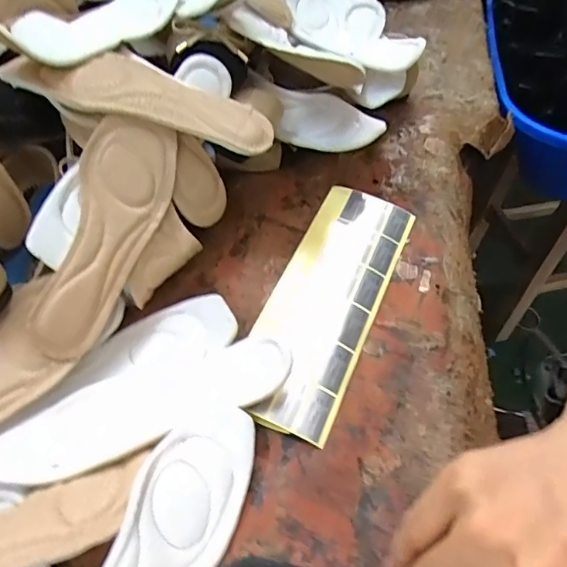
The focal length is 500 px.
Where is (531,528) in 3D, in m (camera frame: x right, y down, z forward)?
(0.078, 0.077, 0.158)

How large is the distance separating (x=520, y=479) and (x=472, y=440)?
8.91 inches

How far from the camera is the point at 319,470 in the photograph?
36.7 cm

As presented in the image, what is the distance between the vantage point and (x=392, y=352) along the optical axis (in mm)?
420

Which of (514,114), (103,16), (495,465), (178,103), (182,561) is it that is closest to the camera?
(495,465)

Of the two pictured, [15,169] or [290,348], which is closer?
[290,348]

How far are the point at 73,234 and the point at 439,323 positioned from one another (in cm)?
30.8

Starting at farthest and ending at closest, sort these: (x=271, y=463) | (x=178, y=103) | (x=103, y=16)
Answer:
(x=103, y=16) → (x=178, y=103) → (x=271, y=463)

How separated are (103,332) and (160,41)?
1.054ft

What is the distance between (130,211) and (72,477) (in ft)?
0.65

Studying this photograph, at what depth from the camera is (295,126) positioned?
1.667 feet

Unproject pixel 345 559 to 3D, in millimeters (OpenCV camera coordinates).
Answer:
(41, 183, 334)

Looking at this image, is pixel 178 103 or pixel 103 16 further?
pixel 103 16

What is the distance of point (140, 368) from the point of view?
41.2cm

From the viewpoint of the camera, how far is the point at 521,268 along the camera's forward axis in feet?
3.62

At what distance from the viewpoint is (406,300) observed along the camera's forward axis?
0.45 m

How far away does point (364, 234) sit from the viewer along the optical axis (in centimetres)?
48.3

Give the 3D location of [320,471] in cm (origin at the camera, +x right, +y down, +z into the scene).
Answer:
(2.7, 13.7, 36.6)

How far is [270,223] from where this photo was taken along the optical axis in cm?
51.2

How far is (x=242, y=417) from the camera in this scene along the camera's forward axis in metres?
0.37

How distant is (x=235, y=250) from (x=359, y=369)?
0.556ft

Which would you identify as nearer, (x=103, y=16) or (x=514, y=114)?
(x=103, y=16)

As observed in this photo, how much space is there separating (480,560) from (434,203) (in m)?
0.40
